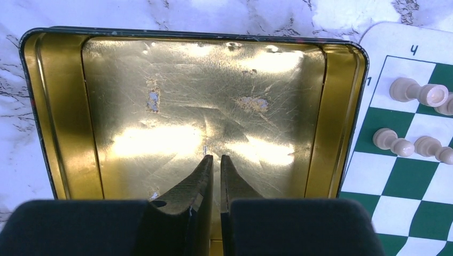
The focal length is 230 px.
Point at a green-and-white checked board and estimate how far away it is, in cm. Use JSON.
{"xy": [401, 186], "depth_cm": 19.5}
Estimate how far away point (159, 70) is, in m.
0.160
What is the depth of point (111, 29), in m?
0.107
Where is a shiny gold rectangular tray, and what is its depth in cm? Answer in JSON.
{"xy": [153, 98], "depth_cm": 16.6}
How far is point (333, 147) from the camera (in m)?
0.142
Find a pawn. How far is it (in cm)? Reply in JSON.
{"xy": [385, 141], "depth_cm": 17.1}
